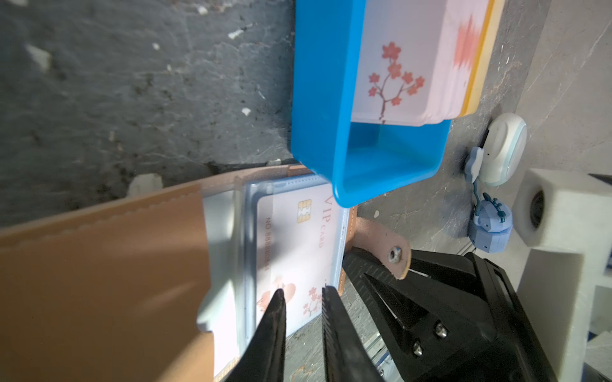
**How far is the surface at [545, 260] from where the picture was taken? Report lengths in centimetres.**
11.1 cm.

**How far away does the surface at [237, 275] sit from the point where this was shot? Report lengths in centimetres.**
9.4 cm.

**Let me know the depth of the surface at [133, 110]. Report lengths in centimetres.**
6.6 cm.

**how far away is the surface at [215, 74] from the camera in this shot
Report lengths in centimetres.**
7.8 cm.

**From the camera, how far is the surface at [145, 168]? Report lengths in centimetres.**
7.2 cm.

